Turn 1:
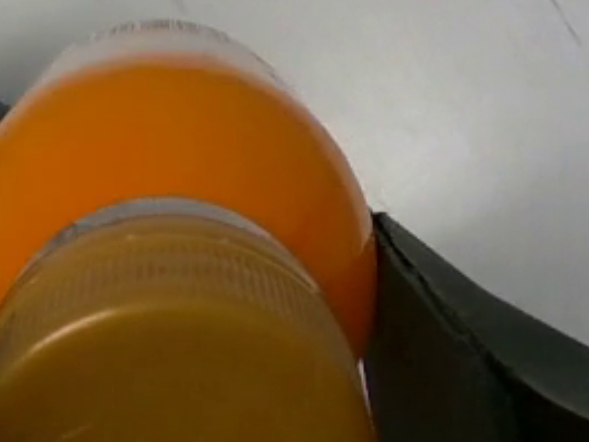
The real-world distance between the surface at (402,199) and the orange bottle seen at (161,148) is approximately 10.9 inches.
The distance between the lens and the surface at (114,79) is 4.4 inches.
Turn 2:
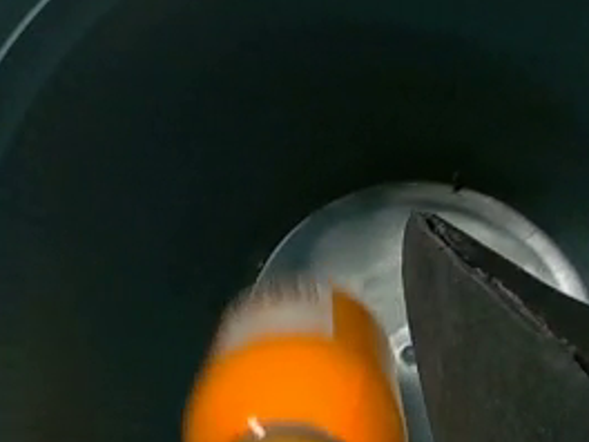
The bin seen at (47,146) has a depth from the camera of 10.0 inches.
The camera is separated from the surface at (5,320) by 9.6 inches.
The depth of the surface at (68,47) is 9.7 inches.
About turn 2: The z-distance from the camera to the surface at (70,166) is 10.5 inches.
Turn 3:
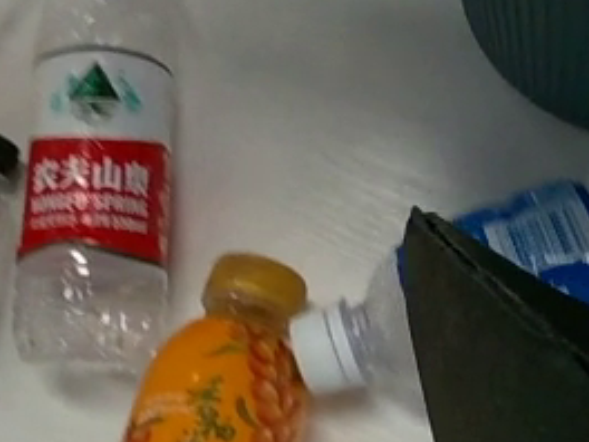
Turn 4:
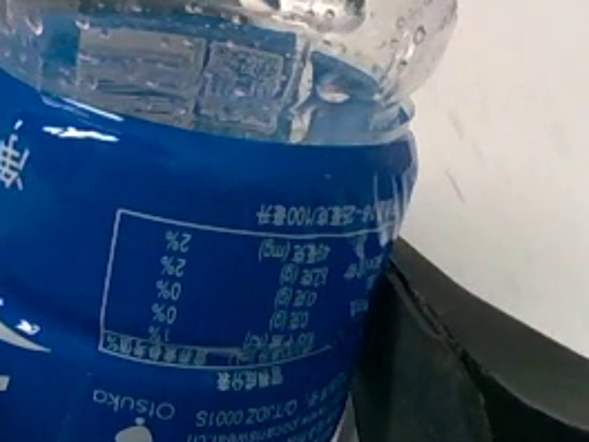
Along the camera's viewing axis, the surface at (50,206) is 3.7 inches out.
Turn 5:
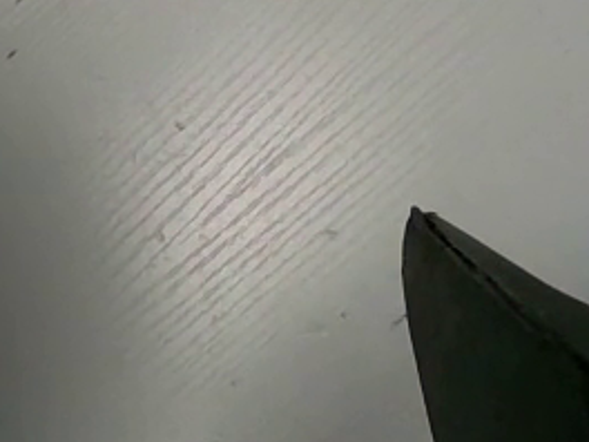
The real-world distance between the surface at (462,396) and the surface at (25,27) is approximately 10.0 inches.
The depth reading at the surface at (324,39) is 12.1 inches.
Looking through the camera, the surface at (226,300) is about 12.0 inches away.
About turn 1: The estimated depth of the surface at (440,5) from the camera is 15.1 inches.
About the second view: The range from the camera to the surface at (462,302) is 4.8 inches.
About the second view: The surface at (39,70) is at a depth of 9.5 inches.
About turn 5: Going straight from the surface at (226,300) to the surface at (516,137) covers 4.4 inches.
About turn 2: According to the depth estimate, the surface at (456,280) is 4.9 inches from the camera.
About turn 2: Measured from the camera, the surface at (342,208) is 16.9 inches away.
